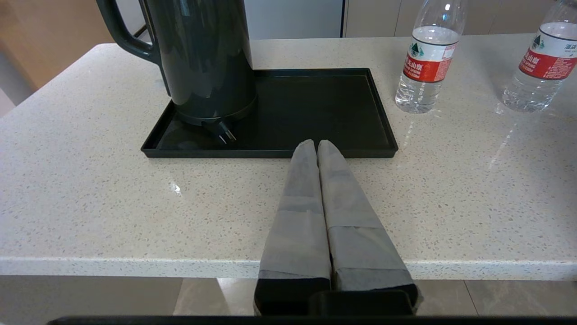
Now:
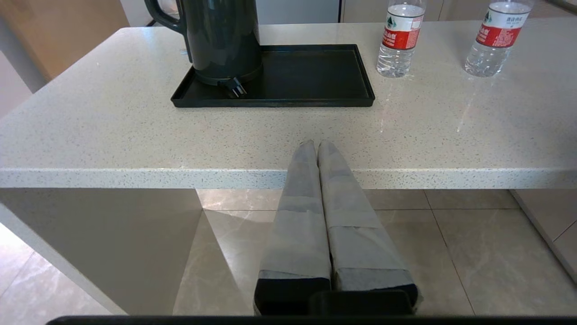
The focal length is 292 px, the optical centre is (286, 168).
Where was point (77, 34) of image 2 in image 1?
[65, 39]
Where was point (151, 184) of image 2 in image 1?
[109, 273]
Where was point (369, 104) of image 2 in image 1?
[390, 156]
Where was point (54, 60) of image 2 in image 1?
[40, 68]
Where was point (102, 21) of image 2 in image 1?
[93, 25]
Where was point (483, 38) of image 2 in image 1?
[530, 68]
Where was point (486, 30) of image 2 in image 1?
[535, 59]
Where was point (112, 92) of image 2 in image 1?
[74, 134]
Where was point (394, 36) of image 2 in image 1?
[420, 66]
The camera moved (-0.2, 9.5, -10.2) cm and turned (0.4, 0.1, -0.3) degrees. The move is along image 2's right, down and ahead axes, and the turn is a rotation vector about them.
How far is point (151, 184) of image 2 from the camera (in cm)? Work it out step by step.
Match in image 1: (109, 273)
Lens distortion: small
With the camera's turn undone = (109, 273) rotated by (-0.4, -0.1, 0.3) degrees = (107, 274)
Parallax in y = 274 - 184 = 90 px
Pixels from centre = 274 - 168 = 106 px
Depth = (focal length · move down - pixels from centre · move ahead) / parallax = (292 · 9.5 - 106 · (-10.2)) / 90 = (2774 - (-1081.2)) / 90 = 3855.2 / 90 = 42.8 cm
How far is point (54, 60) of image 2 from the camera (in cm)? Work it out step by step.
Match in image 1: (40, 68)
Lens distortion: small
With the camera's turn undone = (40, 68) rotated by (-0.4, -0.1, 0.3) degrees = (40, 69)
Parallax in x = 40 - 54 = -14 px
Pixels from centre = 40 - 286 = -246 px
Depth = (focal length · move right - pixels from centre · move ahead) / parallax = (292 · (-0.2) - (-246) · (-10.2)) / (-14) = (-58.4 - 2509.2) / (-14) = -2567.6 / (-14) = 183.4 cm
